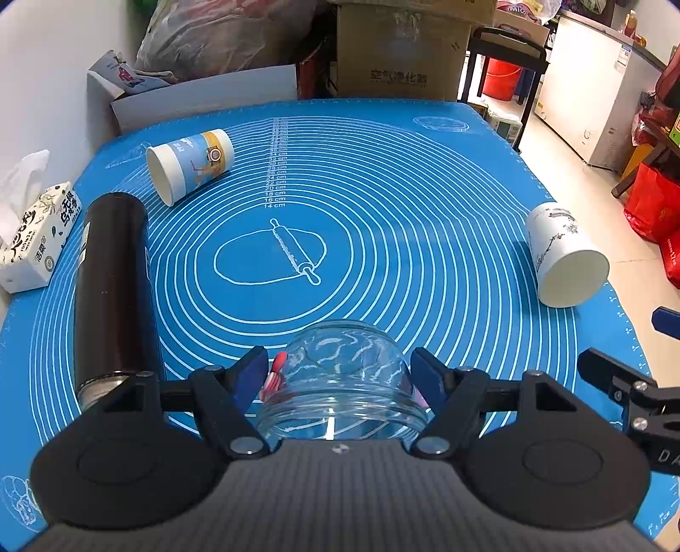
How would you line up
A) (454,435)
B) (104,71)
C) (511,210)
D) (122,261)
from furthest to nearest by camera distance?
(104,71) → (511,210) → (122,261) → (454,435)

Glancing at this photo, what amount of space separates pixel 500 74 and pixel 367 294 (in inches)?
86.18

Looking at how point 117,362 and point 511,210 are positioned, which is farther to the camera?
point 511,210

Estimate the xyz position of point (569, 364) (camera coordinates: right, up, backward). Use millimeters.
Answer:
(184, -71, -200)

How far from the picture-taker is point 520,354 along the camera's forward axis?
0.209 m

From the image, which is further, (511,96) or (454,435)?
(511,96)

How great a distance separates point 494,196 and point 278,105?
36.5cm

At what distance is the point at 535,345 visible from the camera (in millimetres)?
212

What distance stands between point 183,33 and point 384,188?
480mm

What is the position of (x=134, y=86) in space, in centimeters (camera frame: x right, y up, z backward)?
(-35.9, 33.2, -38.9)

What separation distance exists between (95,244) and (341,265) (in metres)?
0.200

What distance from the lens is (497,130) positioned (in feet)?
2.011

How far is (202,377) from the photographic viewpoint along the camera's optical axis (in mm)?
91

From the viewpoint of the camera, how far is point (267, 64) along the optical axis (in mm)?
444

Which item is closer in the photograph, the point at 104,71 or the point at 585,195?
the point at 104,71

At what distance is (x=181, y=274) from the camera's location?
254 mm

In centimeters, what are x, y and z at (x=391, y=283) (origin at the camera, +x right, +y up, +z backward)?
(4.0, -0.5, -24.9)

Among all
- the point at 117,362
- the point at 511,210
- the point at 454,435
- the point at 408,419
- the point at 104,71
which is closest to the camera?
the point at 454,435

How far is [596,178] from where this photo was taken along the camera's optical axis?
1249mm

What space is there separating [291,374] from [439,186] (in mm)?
277

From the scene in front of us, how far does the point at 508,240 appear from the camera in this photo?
28.1 cm

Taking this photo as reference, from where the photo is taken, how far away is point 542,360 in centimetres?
20.4

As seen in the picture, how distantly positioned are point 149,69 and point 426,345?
2.098 ft
